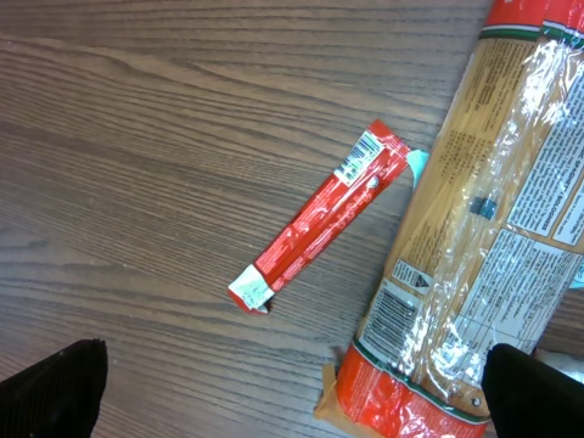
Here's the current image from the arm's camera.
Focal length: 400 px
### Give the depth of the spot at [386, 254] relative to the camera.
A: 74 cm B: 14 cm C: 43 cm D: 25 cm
D

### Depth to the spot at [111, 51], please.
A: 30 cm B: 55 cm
A

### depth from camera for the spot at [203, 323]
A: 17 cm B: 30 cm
B

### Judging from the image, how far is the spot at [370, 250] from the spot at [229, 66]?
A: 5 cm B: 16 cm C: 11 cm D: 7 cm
B

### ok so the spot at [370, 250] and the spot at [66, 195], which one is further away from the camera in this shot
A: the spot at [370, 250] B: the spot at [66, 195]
B

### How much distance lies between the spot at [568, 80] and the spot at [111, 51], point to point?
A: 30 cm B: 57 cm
A

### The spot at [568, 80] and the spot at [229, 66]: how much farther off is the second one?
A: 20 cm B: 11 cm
B

